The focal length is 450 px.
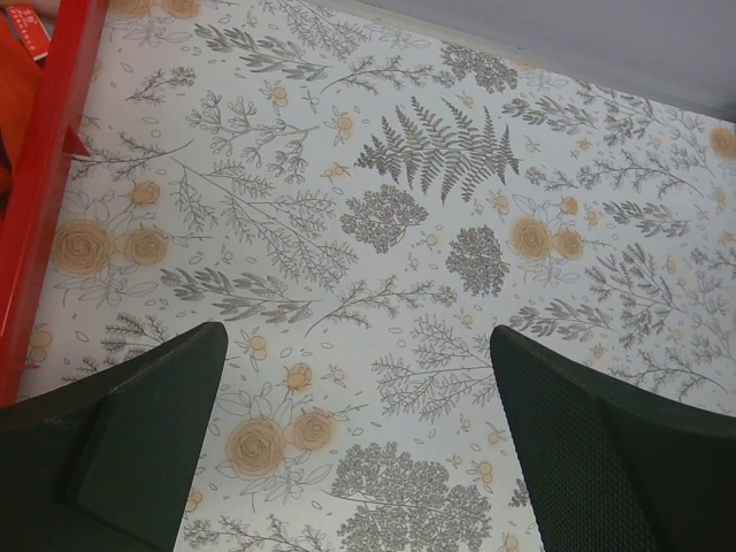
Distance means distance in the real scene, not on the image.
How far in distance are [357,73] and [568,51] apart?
23.0 centimetres

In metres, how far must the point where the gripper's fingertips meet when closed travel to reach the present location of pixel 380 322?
0.204

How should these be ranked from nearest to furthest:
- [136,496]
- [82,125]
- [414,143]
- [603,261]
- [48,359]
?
[136,496] → [48,359] → [82,125] → [414,143] → [603,261]

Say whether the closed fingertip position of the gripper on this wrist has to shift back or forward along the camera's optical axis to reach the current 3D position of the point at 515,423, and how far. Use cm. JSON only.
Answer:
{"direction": "back", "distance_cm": 2.3}

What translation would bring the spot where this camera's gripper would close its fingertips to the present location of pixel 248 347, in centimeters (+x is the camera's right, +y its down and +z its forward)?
(-7.7, 3.0, 17.3)

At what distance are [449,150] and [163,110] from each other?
235 millimetres

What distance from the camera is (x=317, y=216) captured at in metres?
0.354

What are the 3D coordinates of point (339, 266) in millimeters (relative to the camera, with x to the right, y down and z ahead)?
(-15, -11, 352)

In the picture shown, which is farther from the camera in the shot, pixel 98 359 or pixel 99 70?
pixel 99 70

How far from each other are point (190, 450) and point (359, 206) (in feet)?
0.885

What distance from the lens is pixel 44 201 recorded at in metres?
0.241

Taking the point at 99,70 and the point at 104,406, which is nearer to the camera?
the point at 104,406

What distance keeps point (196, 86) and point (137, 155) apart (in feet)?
0.237

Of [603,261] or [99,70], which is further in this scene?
[603,261]

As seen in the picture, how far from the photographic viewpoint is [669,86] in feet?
1.599

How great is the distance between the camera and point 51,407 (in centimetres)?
7.8

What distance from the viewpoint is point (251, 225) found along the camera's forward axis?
0.339 metres

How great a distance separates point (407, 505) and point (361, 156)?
27.4 centimetres

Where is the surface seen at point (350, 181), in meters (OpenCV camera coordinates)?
(-0.007, -0.081, 0.367)

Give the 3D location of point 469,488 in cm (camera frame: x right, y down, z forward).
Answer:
(8.6, 16.1, 34.6)

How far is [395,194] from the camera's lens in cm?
37.6

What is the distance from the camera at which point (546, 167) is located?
1.391ft

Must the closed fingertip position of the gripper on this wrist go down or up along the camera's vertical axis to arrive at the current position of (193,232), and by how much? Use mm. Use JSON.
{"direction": "up", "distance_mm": 52}

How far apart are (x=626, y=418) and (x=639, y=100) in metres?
0.520

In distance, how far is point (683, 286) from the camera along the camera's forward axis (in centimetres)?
44.2

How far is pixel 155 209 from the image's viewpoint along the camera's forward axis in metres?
0.323

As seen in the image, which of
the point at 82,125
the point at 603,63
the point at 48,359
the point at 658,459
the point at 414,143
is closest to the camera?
the point at 658,459
